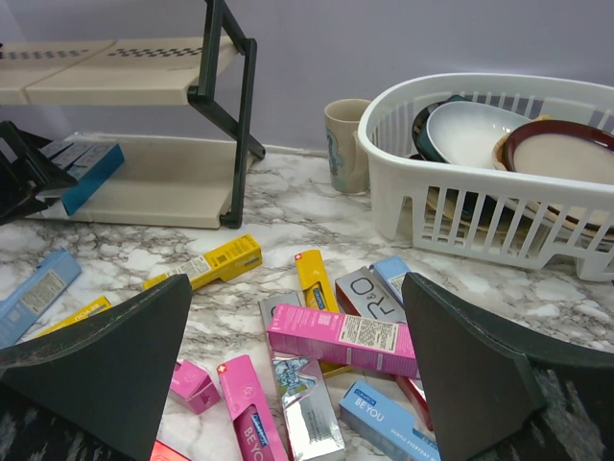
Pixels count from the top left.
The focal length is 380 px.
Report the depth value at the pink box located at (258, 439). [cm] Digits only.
34.4
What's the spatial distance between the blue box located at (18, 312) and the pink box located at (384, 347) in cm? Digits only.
45.7
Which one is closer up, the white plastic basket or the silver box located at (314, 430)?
silver box
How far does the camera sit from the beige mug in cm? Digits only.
62.6
